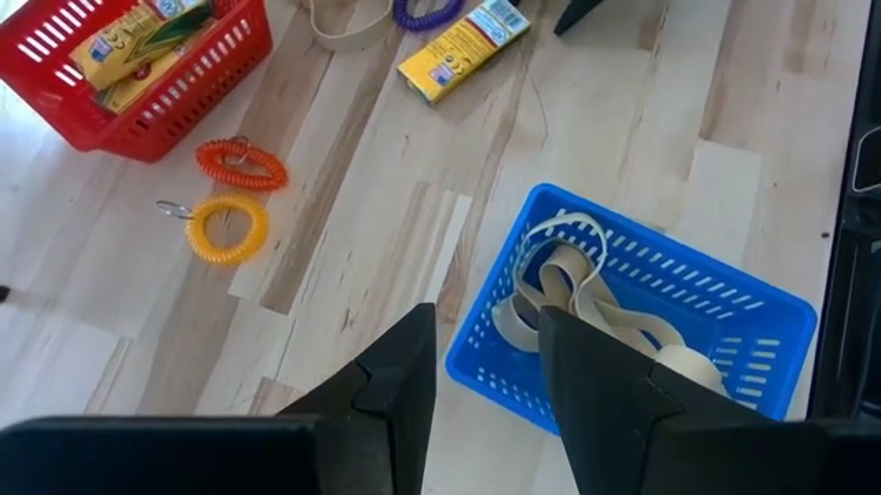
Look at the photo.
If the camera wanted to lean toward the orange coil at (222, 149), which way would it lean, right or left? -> Left.
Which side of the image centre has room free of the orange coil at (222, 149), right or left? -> Right.
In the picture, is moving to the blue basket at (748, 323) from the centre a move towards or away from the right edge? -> Towards.
